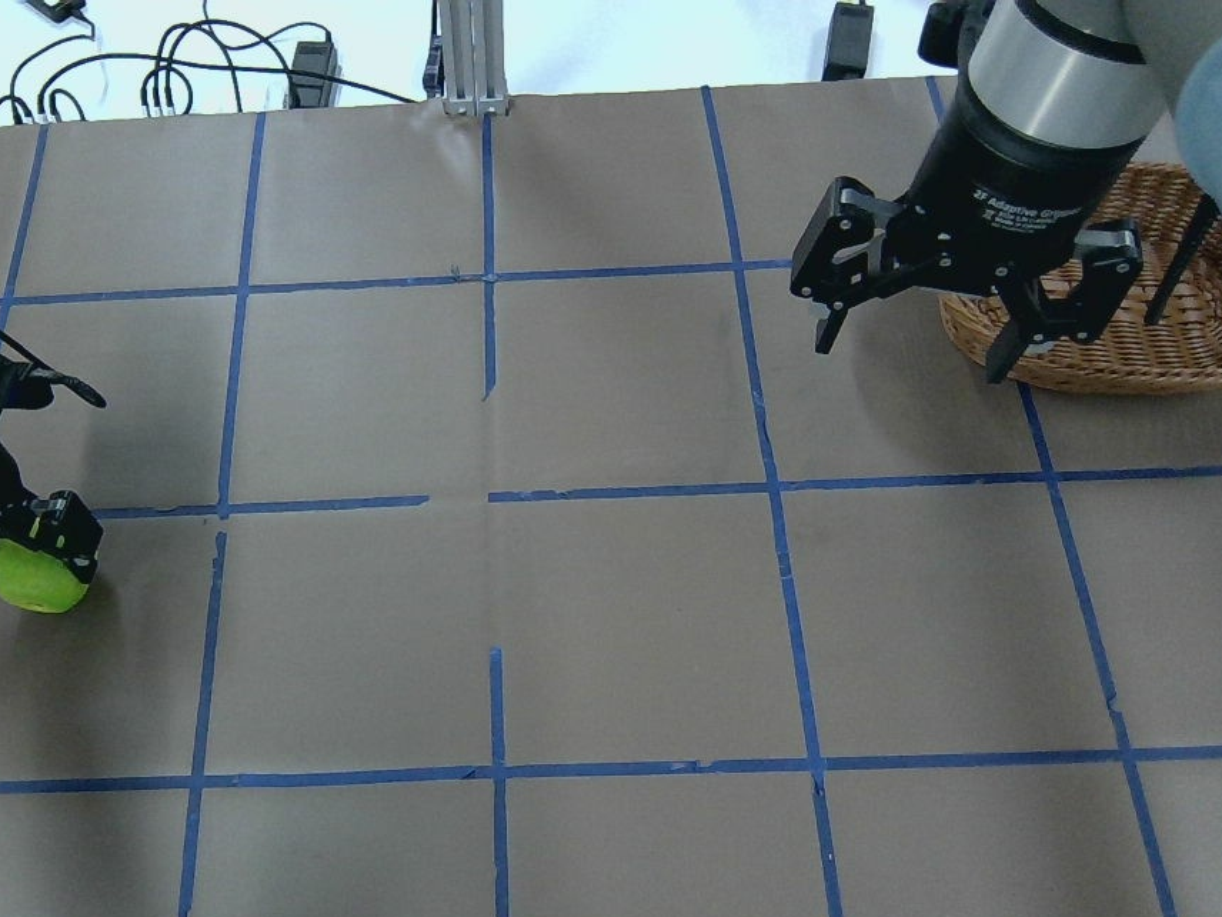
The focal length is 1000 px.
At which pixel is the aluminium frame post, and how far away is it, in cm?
(473, 32), 97.1 cm
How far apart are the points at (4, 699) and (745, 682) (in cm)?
61.0
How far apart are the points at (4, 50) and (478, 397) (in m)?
0.84
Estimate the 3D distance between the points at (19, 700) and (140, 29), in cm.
89.0
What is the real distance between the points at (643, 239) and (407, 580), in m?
0.42
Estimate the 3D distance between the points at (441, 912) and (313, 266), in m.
0.61
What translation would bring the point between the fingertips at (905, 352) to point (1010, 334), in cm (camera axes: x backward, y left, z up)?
3.0, -4.1, 0.4
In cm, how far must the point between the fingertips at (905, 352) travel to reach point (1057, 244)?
12.7
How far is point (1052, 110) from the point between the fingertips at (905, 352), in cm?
19.2
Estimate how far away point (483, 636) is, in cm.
83.1
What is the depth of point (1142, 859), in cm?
73.7
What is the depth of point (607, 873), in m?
0.75
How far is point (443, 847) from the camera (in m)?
0.77
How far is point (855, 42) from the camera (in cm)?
115.9
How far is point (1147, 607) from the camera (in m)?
0.81
